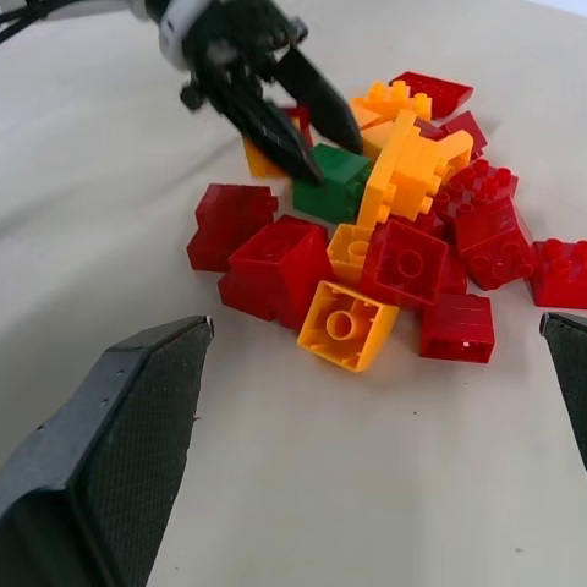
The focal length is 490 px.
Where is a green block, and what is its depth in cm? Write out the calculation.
Location: (334, 202)
Opposite edges: (319, 217), (341, 149)
Size in pixels = sqrt((341 - 319)^2 + (217 - 149)^2) = 71 px
Real size ≈ 4.0 cm
Distance from the camera = focal length * real size / size in pixels = 490 * 4.0 / 71 = 27.6 cm
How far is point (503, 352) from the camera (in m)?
0.21
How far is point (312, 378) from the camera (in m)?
0.20
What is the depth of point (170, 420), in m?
0.08
